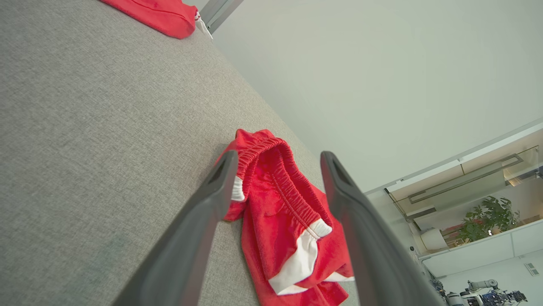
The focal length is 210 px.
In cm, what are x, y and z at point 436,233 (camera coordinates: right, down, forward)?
(289.0, 151.1, 352.1)

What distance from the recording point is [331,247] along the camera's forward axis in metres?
0.220

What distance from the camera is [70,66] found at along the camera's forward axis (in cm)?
15.1

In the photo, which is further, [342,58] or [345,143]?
[345,143]

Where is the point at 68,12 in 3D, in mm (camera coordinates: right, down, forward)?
(-177, -117, 168)

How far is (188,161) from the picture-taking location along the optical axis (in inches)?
7.66

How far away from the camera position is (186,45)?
0.957ft

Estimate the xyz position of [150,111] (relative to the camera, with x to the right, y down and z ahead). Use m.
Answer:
(-0.110, -0.033, 0.187)

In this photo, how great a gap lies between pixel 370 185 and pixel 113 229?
99.1 centimetres

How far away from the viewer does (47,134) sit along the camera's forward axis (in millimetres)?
124

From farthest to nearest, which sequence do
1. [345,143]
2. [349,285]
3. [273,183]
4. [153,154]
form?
[345,143]
[349,285]
[273,183]
[153,154]

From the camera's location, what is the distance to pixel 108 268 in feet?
0.407

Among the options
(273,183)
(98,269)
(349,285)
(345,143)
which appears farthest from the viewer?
(345,143)

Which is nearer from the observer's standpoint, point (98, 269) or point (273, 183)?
point (98, 269)

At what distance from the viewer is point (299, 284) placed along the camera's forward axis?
0.618 ft

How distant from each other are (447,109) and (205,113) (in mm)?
821

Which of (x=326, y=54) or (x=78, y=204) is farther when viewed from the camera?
(x=326, y=54)

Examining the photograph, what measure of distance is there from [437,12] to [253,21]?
508 millimetres

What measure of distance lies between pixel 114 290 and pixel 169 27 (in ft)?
0.921

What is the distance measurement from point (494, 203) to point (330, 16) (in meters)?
4.295

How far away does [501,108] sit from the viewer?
0.660 metres

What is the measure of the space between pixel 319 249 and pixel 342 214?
0.158 m

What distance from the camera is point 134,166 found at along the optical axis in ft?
0.513
